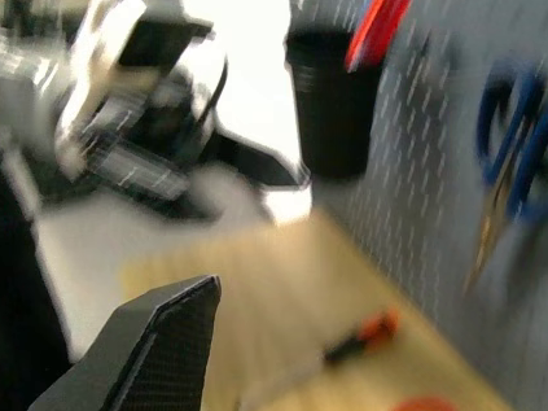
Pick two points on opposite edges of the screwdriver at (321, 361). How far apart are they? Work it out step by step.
Actual span ≈ 17.6 cm
Endpoints: (234, 410), (398, 320)
Apparent span = √((398 - 234)² + (410 - 320)²) = 187 px
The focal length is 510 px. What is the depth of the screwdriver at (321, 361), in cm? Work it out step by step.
Distance from the camera = focal length × actual span / apparent span = 510 × 17.6 / 187 = 48.0 cm
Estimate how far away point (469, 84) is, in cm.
34.5
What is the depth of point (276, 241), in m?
0.665
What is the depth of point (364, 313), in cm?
53.4
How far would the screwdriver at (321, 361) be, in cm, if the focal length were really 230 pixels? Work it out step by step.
Distance from the camera = focal length × actual span / apparent span = 230 × 17.6 / 187 = 21.6 cm
